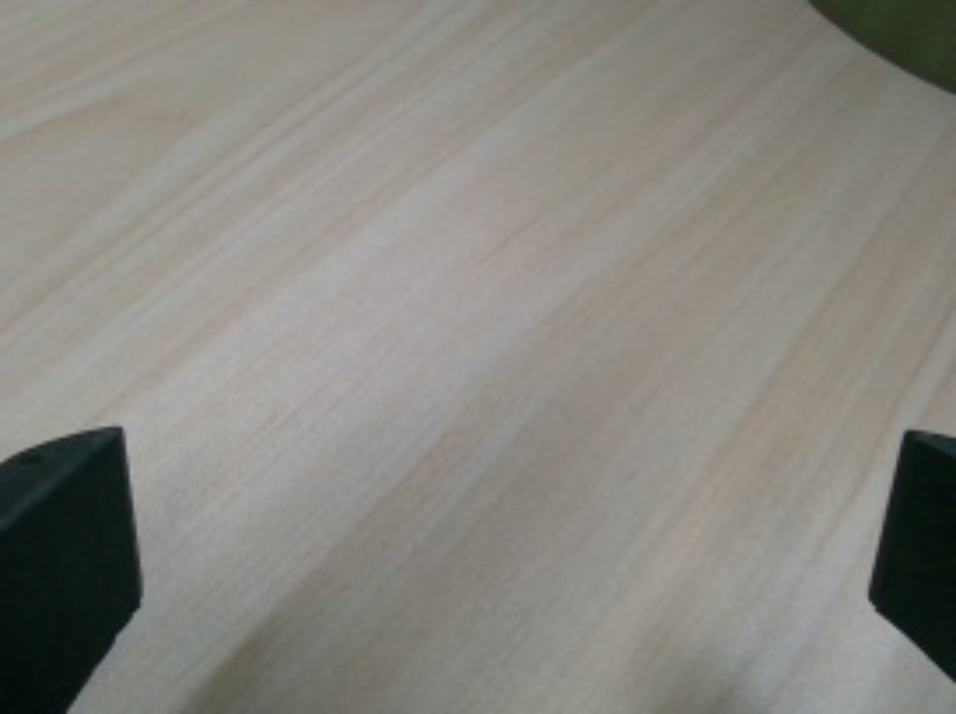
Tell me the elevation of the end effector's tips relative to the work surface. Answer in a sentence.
The drop is 2 cm.
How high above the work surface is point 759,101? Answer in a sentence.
Its height is 0 cm.
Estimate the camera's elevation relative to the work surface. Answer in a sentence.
It's 12 cm up.
